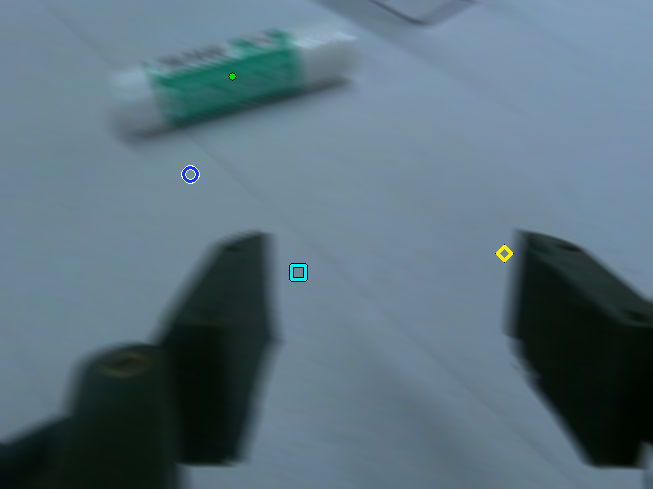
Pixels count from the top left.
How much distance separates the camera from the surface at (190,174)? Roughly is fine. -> 200 millimeters
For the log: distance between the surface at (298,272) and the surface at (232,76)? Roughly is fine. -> 87 millimeters
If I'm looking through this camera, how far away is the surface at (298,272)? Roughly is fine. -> 173 millimeters
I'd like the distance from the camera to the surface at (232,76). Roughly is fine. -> 203 millimeters
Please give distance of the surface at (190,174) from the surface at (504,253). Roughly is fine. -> 121 millimeters
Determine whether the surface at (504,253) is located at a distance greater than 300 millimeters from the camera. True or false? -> false
